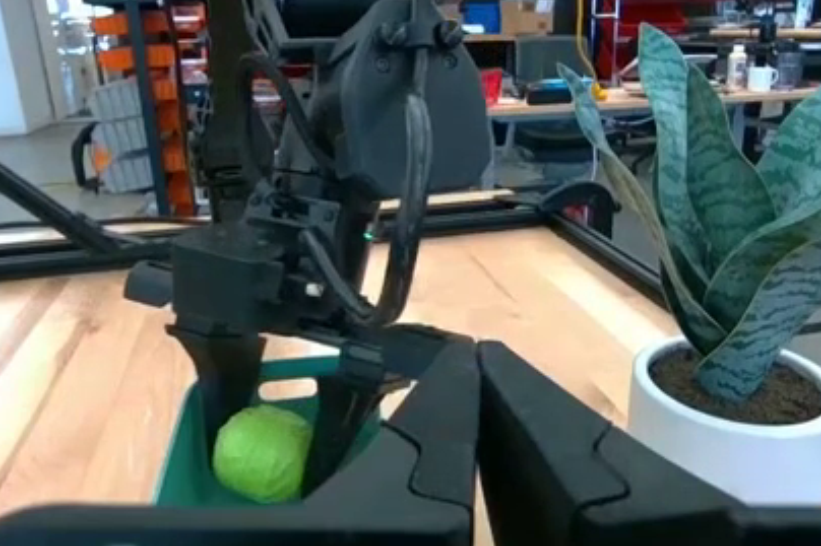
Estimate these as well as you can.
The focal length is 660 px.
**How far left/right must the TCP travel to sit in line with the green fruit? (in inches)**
left 3.2

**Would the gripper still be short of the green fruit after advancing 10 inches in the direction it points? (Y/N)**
N.

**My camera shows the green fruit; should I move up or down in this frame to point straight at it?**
down

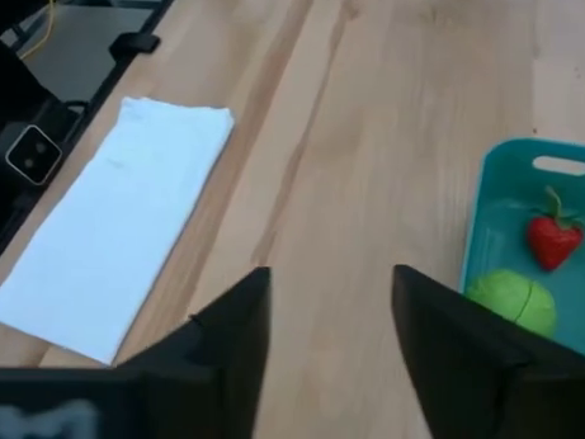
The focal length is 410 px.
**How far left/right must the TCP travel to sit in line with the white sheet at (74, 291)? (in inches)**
left 7.2

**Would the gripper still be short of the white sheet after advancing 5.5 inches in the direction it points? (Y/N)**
Y.

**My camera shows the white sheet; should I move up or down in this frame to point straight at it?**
down

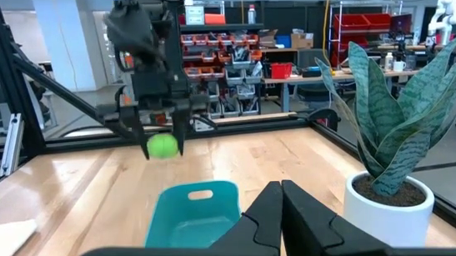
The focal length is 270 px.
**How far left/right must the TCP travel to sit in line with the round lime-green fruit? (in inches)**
left 6.1

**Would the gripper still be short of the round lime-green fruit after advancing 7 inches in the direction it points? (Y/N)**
Y.

